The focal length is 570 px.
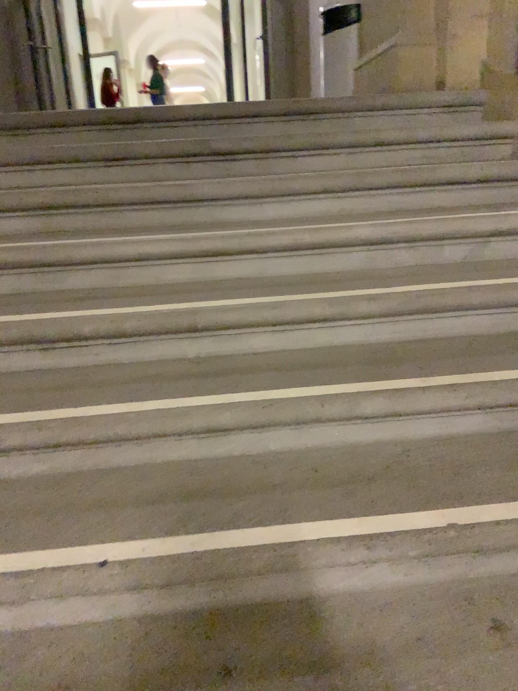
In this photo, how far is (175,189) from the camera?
2.11 meters

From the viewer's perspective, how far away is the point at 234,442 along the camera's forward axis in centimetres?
137

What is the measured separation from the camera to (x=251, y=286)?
175cm

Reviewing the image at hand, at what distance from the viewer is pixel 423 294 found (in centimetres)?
166

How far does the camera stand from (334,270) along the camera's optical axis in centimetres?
181

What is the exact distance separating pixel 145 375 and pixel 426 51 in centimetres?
218

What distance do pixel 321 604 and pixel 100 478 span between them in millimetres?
564

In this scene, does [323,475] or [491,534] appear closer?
[491,534]

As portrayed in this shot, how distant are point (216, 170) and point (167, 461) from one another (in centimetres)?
126

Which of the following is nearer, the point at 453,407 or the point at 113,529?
the point at 113,529

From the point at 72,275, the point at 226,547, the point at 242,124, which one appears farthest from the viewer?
the point at 242,124

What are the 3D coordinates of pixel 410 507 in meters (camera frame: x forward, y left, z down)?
(1.16, -0.31, 0.34)

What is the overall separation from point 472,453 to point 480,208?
3.73ft

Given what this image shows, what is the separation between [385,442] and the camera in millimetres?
1396

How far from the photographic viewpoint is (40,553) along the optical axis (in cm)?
107

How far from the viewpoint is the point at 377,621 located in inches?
42.7

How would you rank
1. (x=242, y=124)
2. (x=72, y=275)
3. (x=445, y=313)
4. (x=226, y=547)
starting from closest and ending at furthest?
(x=226, y=547) < (x=445, y=313) < (x=72, y=275) < (x=242, y=124)

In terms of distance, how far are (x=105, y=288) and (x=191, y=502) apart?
0.80 meters

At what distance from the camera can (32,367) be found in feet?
5.13

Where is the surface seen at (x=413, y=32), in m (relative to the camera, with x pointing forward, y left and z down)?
(2.75, -0.74, -1.46)

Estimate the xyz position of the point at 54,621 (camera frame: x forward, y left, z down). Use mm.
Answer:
(1105, 392, 544)

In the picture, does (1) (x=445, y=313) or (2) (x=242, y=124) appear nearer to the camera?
(1) (x=445, y=313)

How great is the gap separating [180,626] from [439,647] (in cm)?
48
